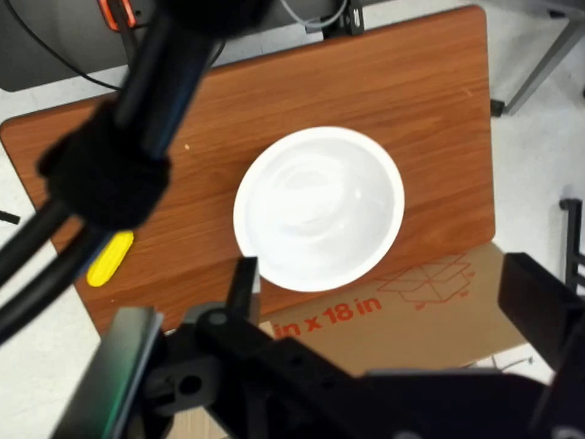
Prompt: Length of the straight line joining the white bowl at [319, 209] and the table at [433, 80] (inches)?
Response: 8.6

Prompt: the camera and the table at [433, 80] more than 50 in apart?
Response: no

Prompt: Could you check which is nearer to the camera, the spot at pixel [311, 330] or the spot at pixel [315, 144]?
Response: spot at pixel [315, 144]

Prompt: In three-dimensional space, how far apart are the spot at pixel [114, 384] and the spot at pixel [89, 381] (inches)?
Response: 0.2

Prompt: At what distance from the camera does the white bowl at [319, 209] appear (inches)?
Response: 23.1

